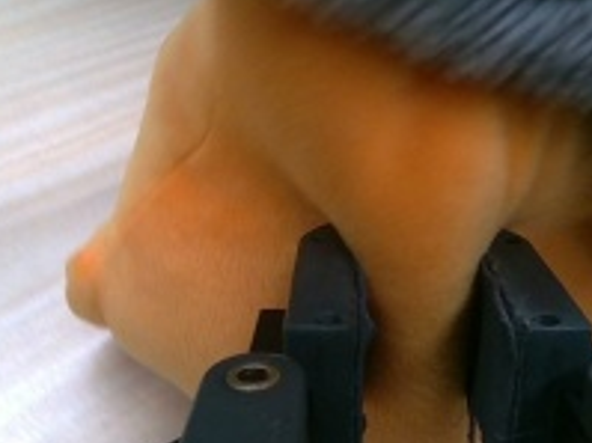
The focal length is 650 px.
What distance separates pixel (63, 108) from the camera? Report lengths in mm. 212 millimeters
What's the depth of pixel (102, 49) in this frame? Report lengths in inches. 9.1 inches
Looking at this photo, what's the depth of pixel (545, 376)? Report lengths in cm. 7.3 centimeters
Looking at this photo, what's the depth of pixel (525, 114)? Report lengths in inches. 3.7 inches
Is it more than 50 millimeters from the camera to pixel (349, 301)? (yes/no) Yes
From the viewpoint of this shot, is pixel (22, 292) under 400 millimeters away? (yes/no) Yes
